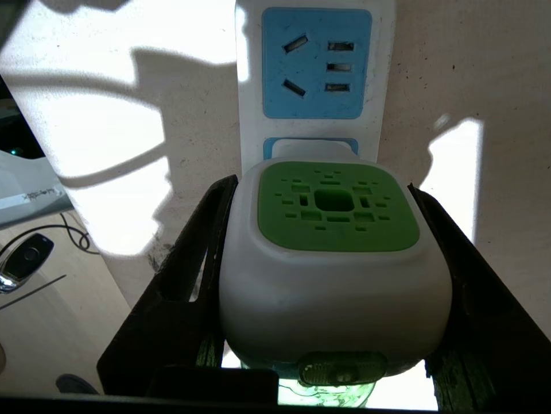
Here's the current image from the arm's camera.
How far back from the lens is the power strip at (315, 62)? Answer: Approximately 13.2 cm
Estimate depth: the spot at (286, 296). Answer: Approximately 7.2 cm
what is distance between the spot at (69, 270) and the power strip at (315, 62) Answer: Approximately 128.7 cm
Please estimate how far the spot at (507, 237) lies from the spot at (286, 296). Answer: Approximately 17.7 cm
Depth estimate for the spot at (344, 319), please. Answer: Approximately 7.2 cm
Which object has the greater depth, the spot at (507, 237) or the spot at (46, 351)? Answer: The spot at (46, 351)
